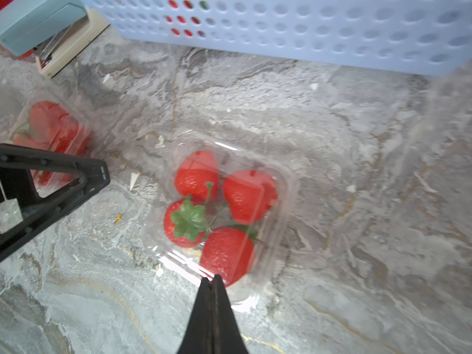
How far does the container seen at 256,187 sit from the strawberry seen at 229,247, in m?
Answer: 0.045 m
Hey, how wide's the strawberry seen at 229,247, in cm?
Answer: 3.7 cm
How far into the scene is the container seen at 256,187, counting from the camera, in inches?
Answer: 5.8 in
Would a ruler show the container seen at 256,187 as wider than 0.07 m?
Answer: Yes
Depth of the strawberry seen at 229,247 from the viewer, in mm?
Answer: 142 mm
